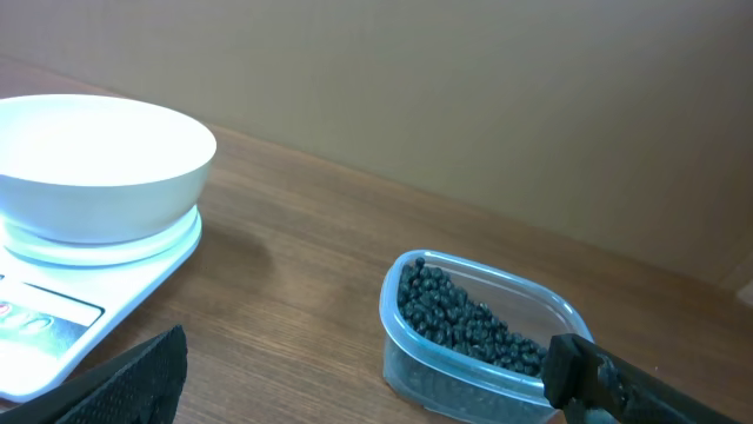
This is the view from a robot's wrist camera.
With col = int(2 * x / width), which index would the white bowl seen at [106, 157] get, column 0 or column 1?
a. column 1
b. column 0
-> b
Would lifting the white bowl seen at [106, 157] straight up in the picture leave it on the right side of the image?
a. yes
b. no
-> b
